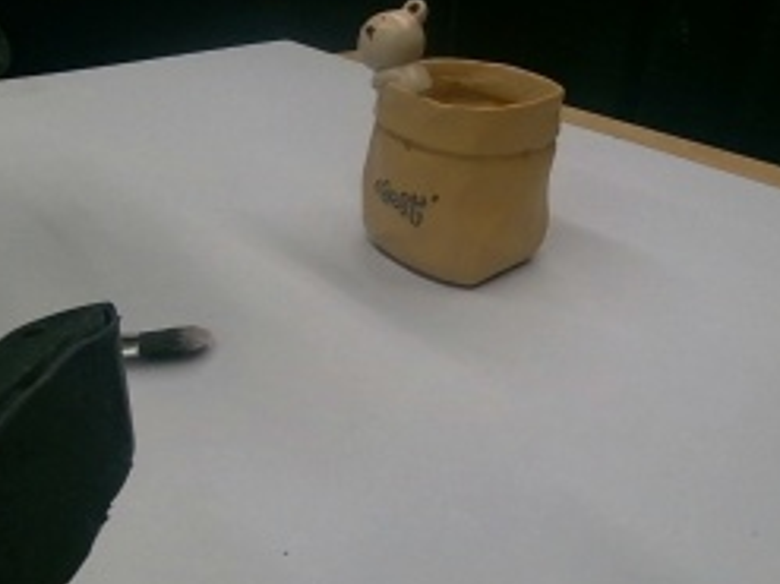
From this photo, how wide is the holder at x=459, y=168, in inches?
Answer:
3.0
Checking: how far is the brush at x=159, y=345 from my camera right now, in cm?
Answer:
24.2
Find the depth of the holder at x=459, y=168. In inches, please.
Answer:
10.5
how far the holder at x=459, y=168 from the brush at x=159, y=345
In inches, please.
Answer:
5.1
